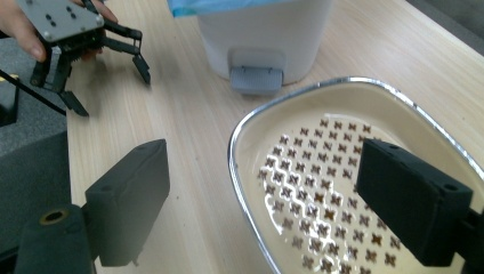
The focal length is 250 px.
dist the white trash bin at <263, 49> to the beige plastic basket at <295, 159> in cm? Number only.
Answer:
16.7
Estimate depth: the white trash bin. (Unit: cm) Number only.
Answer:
29.9
